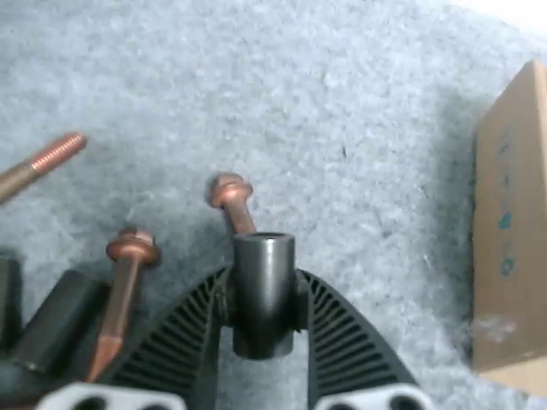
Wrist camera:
Along the optical axis, the point at (306, 96) is offset behind the loose copper bolt at pixel (229, 195) by six centimetres.
The point at (413, 150) lies at roughly twenty-two centimetres from the camera.
The distance between the camera and the dark grey cylindrical metal sleeve at pixel (263, 256) comes out to eleven centimetres.
A string stretched from the loose copper bolt at pixel (229, 195) to the point at (36, 369) would measure nine centimetres.
In camera coordinates, the point at (402, 112) has a depth of twenty-four centimetres.
